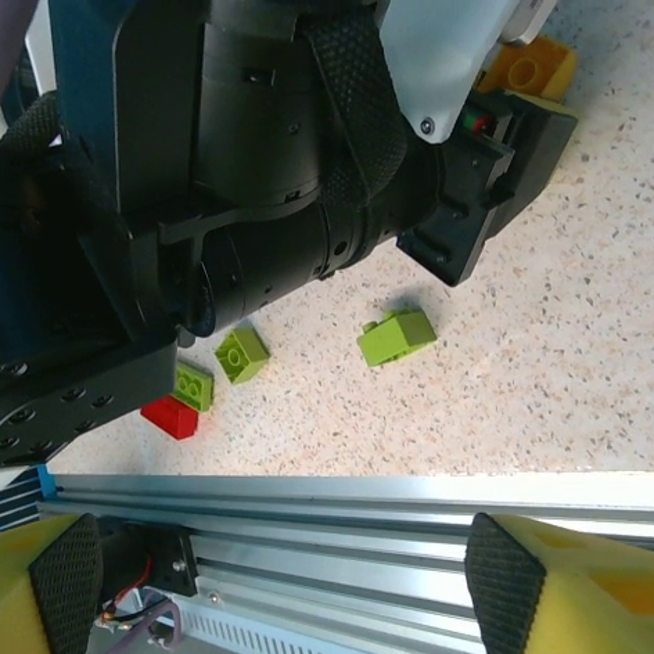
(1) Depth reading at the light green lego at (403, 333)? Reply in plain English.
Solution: 0.301 metres or so.
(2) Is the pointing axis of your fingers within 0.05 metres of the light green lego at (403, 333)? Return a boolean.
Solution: False
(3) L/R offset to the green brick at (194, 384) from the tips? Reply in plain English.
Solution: About 0.074 metres left.
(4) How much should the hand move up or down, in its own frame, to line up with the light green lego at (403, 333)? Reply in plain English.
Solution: Go 0.059 metres down.
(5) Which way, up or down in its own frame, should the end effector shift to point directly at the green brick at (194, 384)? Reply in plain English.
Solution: Move the gripper down.
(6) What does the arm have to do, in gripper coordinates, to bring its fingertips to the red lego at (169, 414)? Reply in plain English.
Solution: Shift 0.099 metres left, 0.209 metres down and 0.344 metres forward.
